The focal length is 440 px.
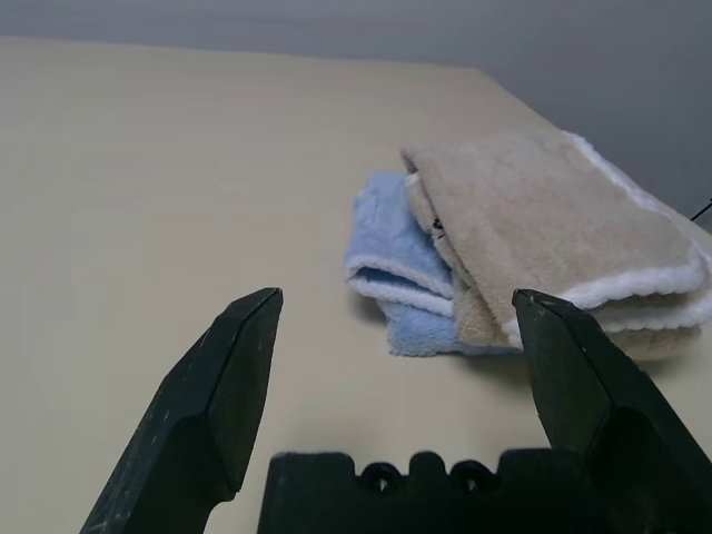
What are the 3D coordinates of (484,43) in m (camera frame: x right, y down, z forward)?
(0.295, -0.496, 0.951)

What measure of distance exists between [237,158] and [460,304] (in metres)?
0.288

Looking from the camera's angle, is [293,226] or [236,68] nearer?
[293,226]

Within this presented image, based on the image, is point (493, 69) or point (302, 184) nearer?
point (302, 184)

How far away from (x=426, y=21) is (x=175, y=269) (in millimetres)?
879

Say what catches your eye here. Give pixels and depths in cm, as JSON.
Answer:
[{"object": "flat beige cloth", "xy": [546, 238], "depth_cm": 16.3}, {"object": "folded blue cloth", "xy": [391, 267], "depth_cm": 20.9}]

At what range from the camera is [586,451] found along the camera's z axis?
0.081 m

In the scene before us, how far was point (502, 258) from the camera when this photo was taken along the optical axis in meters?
0.162

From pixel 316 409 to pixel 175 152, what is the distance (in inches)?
12.52

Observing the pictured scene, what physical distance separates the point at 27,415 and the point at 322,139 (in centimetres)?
36.3

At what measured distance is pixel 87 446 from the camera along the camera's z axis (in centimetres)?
16.0

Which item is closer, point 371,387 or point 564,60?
point 371,387

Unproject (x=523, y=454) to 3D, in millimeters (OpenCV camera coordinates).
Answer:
(25, 26, 62)

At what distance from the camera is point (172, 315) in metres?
0.221

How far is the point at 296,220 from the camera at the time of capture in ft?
1.021

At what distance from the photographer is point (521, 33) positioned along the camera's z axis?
94.9 cm

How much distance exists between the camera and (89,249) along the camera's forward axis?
0.265 m

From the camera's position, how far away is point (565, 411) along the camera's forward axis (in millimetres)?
90
